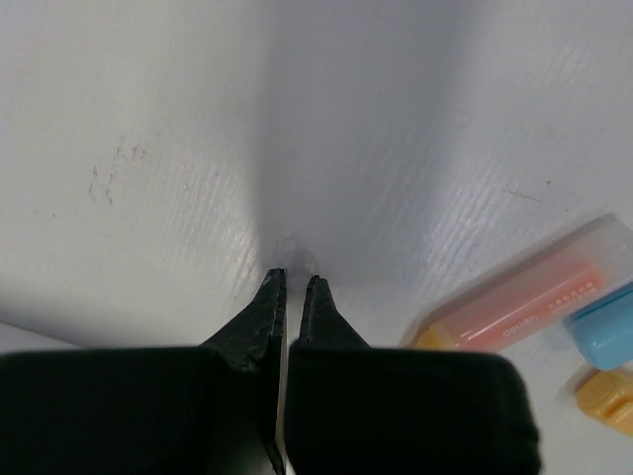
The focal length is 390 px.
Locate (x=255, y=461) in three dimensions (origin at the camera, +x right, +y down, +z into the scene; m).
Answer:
(-0.011, 0.041, 0.072)

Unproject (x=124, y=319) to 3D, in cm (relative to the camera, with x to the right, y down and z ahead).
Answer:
(-8.1, 3.3, 16.3)

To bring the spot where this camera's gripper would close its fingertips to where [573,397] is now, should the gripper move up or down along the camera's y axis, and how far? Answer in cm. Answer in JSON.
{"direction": "down", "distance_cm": 5.5}

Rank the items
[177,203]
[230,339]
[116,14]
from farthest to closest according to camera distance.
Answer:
1. [177,203]
2. [116,14]
3. [230,339]

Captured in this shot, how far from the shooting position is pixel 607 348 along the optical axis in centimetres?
14.6

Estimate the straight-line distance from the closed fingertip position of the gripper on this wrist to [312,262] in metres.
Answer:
0.009

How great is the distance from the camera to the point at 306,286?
0.154 meters

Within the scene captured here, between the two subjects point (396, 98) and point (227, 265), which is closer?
point (396, 98)

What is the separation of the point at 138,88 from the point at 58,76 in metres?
0.026

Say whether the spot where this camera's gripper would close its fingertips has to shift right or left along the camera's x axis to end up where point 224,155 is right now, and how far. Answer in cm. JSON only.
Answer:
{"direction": "left", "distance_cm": 2.6}

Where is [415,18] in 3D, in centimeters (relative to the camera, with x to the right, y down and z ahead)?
(3.0, -6.8, 11.7)

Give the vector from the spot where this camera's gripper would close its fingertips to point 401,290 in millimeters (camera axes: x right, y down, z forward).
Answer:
(40, 3, 6)

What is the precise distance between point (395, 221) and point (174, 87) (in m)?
0.088

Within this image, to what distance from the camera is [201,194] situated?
14.1 centimetres

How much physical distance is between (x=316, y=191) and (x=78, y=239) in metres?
0.094

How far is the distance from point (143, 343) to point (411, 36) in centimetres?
15.8

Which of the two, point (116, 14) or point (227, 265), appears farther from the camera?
point (227, 265)

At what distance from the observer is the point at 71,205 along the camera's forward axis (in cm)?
14.3

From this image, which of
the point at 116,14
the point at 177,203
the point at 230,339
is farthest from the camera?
the point at 177,203

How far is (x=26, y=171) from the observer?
0.455 feet

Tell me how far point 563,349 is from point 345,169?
12.3 cm

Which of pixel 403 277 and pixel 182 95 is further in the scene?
pixel 403 277

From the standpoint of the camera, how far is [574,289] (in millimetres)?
143

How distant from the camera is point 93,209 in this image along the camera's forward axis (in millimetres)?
144

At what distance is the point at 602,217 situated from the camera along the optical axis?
0.141 metres

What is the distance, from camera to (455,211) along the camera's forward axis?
141mm
